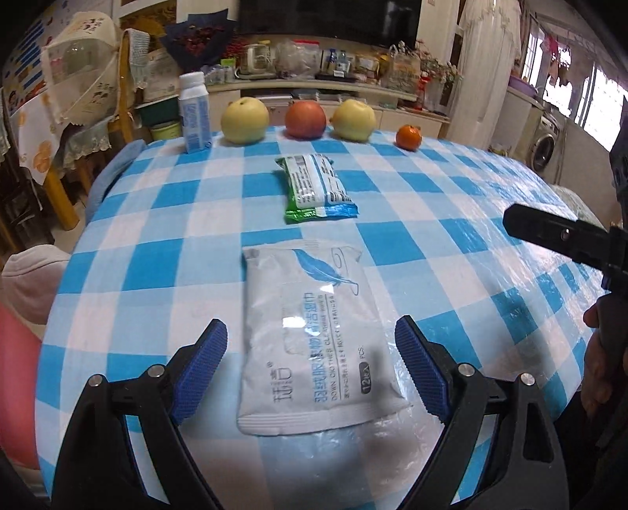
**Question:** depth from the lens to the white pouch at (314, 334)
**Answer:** Looks like 136 mm.

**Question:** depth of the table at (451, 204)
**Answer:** Looks like 288 mm.

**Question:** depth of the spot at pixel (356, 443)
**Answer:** Looks like 107 mm.

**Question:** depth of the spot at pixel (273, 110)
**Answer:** Looks like 1137 mm.

